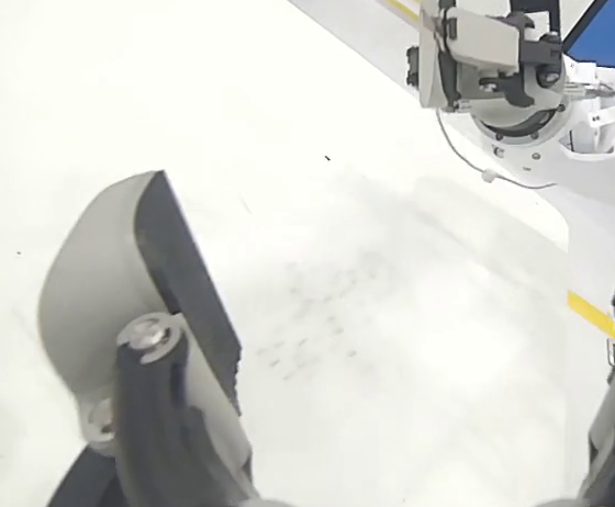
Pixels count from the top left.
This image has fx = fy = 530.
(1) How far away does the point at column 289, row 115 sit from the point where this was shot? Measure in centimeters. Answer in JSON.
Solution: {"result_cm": 50.4}
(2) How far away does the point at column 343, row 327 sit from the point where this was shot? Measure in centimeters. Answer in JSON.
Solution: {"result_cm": 36.4}
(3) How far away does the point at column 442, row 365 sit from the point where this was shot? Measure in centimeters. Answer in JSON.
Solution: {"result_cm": 38.1}
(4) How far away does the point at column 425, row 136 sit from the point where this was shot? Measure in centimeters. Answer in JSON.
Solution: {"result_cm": 61.3}
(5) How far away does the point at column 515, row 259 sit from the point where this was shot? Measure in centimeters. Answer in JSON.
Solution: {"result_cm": 52.4}
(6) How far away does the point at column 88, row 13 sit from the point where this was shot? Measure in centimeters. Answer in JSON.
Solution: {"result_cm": 45.8}
